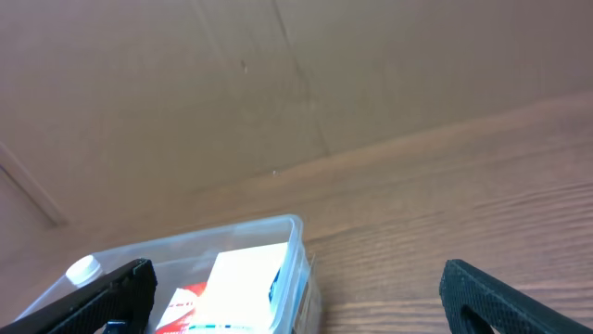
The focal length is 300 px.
**How far left or right should I steer the arm to line up with the container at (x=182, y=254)?
[A] left 14.0 centimetres
[B] right 14.0 centimetres**
A

**What depth does the camera see the container at?
[A] 61.1 centimetres
[B] 37.2 centimetres
[C] 100.5 centimetres**
B

